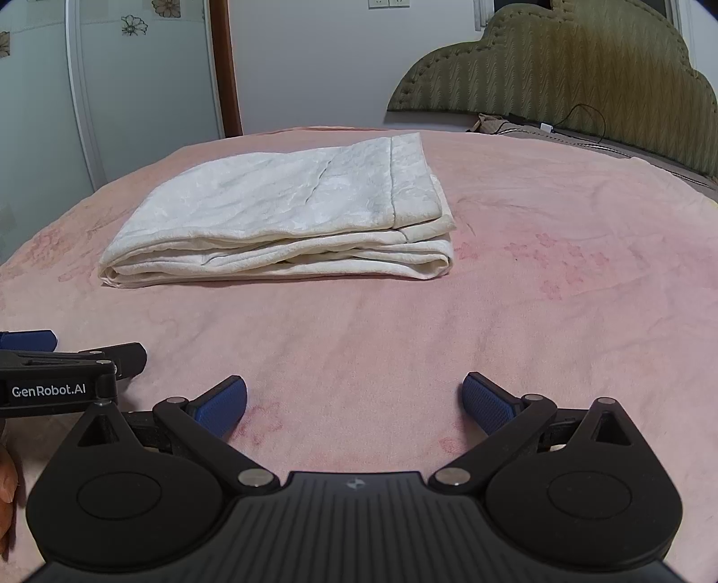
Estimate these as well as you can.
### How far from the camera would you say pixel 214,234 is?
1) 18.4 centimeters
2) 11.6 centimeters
1)

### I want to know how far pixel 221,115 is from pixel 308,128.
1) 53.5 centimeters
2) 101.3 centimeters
2)

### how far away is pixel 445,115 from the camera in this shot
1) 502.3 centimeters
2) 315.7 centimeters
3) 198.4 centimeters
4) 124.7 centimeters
4)

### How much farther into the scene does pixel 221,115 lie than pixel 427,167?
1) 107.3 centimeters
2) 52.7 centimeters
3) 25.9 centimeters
1)

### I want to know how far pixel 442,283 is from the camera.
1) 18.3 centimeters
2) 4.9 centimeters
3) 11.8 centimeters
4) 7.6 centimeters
1)

